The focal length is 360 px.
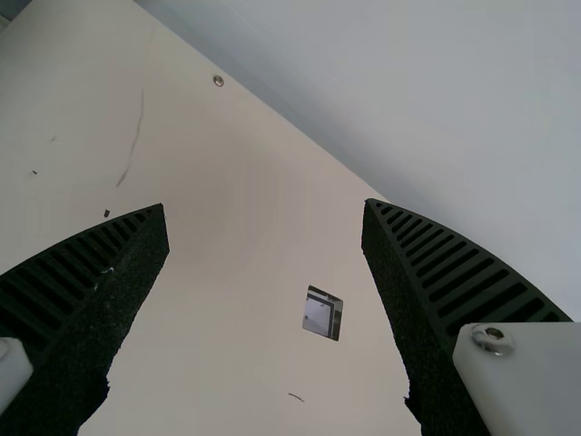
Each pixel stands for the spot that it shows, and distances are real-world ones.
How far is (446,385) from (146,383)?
276 mm

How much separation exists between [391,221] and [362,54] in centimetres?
35.5

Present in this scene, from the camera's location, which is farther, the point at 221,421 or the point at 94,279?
the point at 221,421

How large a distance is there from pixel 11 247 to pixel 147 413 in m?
0.160

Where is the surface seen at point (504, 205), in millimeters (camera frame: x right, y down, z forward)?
(357, -11, 587)

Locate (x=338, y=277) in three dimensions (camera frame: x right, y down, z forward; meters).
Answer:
(0.061, 0.083, 0.456)

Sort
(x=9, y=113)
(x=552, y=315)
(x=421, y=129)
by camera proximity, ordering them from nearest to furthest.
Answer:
(x=552, y=315) → (x=9, y=113) → (x=421, y=129)

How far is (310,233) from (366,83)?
201 millimetres

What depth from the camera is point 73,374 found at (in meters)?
0.077

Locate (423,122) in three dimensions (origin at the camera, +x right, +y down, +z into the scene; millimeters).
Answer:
(180, -122, 477)

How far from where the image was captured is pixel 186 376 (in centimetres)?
30.1

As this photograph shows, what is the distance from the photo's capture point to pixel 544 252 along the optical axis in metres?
0.677

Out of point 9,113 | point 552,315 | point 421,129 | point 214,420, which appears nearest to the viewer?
point 552,315

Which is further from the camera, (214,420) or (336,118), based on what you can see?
(336,118)

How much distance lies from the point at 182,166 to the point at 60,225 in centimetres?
12.0

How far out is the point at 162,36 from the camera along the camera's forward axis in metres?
0.373

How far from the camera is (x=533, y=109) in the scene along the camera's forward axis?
1.409 feet

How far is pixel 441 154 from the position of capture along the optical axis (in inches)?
20.47

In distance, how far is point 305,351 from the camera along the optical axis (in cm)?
39.2

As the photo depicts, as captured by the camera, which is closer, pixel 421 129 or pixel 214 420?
pixel 214 420

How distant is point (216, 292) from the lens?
34.0 cm

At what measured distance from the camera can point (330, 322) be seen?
428 millimetres

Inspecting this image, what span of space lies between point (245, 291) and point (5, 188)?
0.216 m
